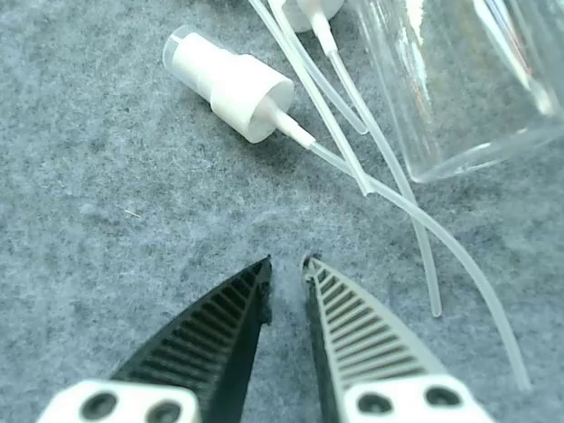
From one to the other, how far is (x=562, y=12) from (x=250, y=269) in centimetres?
12.6

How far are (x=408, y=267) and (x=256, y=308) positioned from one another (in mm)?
51

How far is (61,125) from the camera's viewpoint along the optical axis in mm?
157

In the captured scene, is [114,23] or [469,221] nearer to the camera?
[469,221]

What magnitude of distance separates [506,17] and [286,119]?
78mm

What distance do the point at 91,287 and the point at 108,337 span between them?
1.9 cm

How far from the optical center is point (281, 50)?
0.469 ft

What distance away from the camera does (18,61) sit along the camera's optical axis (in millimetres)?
163

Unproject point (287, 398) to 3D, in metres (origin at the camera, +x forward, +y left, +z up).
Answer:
(0.135, -0.002, -0.061)

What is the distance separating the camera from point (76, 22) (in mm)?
159

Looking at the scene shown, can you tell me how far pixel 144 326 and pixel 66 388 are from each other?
0.126 ft

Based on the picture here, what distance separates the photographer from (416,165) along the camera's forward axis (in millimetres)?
132

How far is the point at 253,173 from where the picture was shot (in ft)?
0.47

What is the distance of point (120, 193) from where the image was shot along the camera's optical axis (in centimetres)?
15.1

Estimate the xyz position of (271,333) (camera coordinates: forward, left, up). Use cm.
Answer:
(13.7, 0.3, -4.1)

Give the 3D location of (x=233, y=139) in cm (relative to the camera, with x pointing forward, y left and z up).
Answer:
(14.4, 1.7, 2.5)

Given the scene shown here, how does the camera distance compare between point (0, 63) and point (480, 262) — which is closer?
point (480, 262)

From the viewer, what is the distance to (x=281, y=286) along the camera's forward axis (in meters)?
0.14

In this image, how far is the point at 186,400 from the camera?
0.240 ft

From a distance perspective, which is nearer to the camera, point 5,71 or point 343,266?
point 343,266

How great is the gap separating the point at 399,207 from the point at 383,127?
0.03 meters
